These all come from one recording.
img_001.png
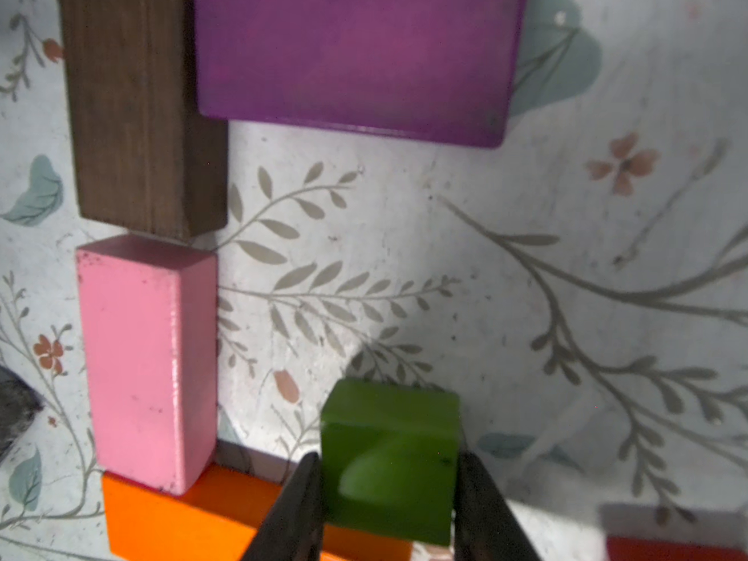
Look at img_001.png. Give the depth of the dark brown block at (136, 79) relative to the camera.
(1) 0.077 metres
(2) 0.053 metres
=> (1) 0.077 metres
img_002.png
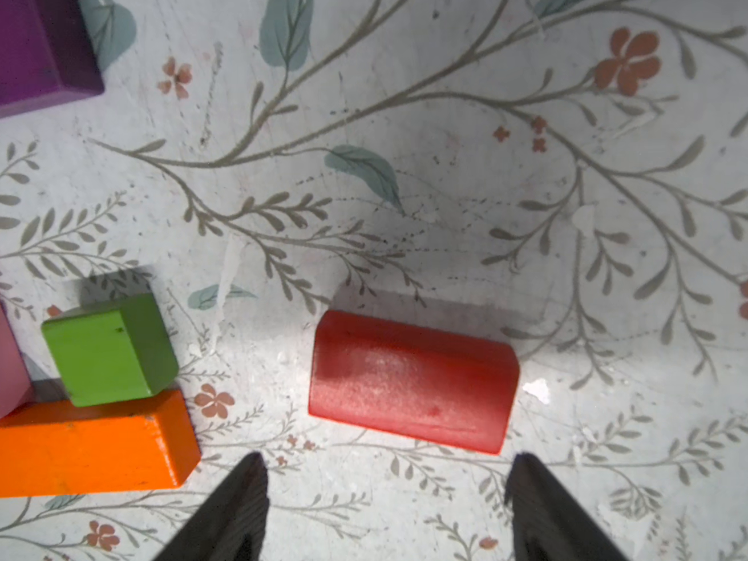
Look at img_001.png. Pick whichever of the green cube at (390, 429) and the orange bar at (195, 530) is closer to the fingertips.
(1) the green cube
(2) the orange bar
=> (1) the green cube
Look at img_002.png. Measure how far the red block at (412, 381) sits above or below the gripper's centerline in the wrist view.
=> 0.008 metres up
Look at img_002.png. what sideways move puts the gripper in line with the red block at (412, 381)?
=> 0.005 metres to the right
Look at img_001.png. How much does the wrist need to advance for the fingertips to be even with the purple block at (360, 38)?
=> 0.011 metres
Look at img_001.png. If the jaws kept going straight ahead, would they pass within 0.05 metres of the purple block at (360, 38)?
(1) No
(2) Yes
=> (1) No
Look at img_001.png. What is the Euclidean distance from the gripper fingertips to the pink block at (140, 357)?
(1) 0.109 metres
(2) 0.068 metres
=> (2) 0.068 metres
